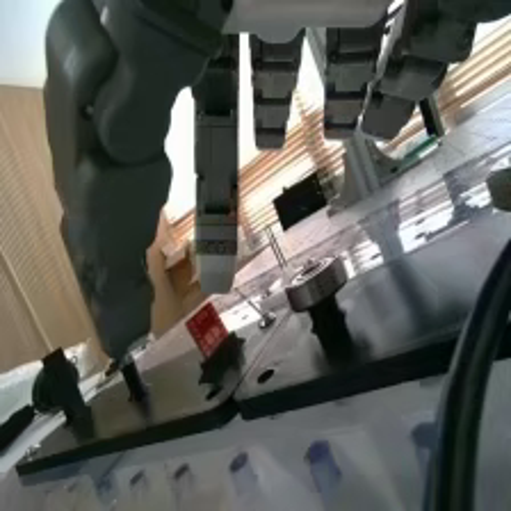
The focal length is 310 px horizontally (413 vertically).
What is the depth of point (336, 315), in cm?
11.8
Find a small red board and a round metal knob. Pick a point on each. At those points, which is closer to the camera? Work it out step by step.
Small red board: at (208, 331), depth ≈ 15.3 cm
Round metal knob: at (318, 284), depth ≈ 11.2 cm
Comparison: 11.2 < 15.3
Answer: round metal knob
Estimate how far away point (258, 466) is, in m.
0.085
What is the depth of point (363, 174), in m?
0.472
